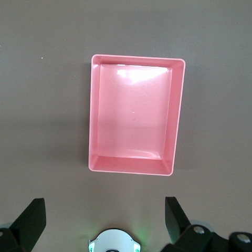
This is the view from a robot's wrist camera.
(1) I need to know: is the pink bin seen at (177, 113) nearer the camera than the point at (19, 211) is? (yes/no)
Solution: yes
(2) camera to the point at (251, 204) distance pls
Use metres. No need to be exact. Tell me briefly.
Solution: Maybe 0.71 m.
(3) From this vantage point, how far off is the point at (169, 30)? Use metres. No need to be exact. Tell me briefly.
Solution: Maybe 0.60 m.
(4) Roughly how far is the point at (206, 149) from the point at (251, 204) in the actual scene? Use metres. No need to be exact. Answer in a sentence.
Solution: The distance is about 0.26 m.
